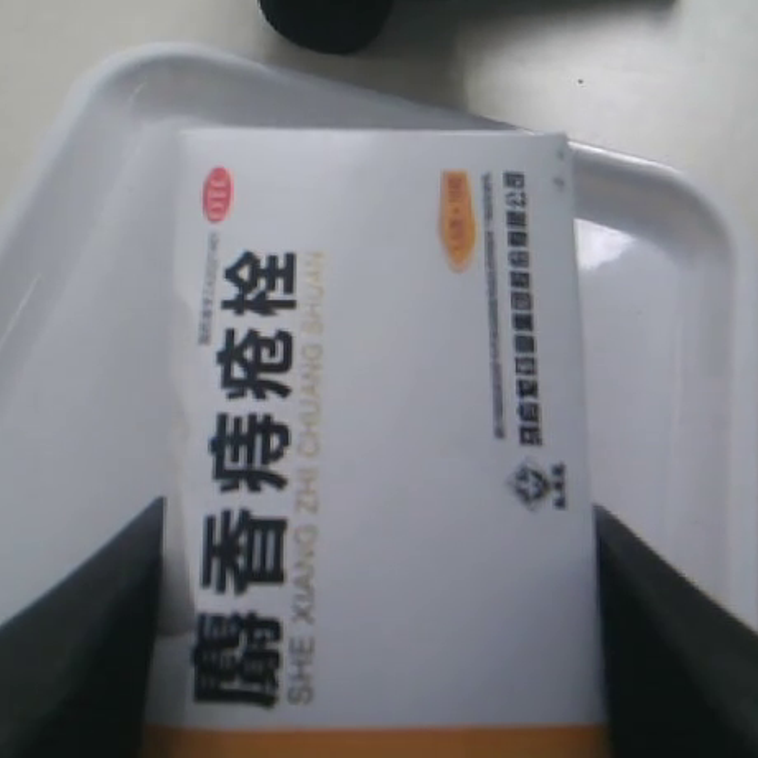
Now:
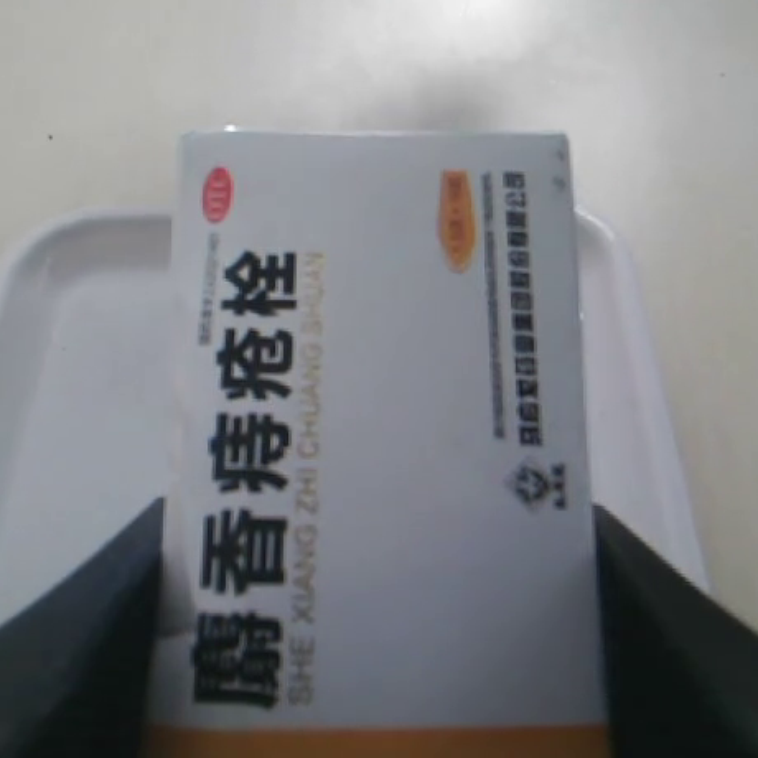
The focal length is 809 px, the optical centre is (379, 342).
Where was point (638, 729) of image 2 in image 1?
on the gripper
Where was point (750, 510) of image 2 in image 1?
out of view
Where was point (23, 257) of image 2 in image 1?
[108, 76]
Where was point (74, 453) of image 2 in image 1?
[120, 304]
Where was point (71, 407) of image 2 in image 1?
[126, 254]
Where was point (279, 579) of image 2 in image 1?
moved
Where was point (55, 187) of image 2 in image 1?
[154, 7]
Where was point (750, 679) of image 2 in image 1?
on the gripper
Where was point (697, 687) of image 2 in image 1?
on the gripper
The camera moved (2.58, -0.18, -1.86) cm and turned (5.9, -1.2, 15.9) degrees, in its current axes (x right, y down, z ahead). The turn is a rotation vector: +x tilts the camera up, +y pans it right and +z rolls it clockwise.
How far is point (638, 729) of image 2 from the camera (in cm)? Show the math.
Same point in image 1: it moves with the camera, so can't triangulate
Estimated depth ≈ 8.4 cm
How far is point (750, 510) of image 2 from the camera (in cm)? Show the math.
Same point in image 1: out of view, so can't triangulate
Estimated depth ≈ 20.8 cm
